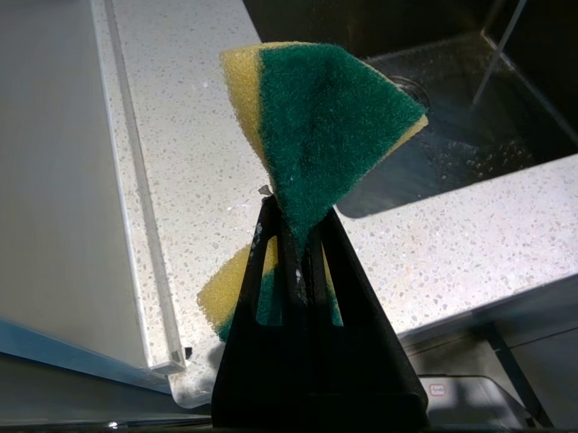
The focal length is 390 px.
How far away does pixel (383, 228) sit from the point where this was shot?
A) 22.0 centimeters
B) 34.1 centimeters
B
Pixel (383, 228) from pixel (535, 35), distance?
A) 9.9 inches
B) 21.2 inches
B
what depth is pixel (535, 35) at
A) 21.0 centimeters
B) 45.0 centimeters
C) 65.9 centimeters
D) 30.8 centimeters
C
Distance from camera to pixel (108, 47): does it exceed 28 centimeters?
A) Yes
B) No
A
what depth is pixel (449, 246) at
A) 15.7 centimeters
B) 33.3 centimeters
B
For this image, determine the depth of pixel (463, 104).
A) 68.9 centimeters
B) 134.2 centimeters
A
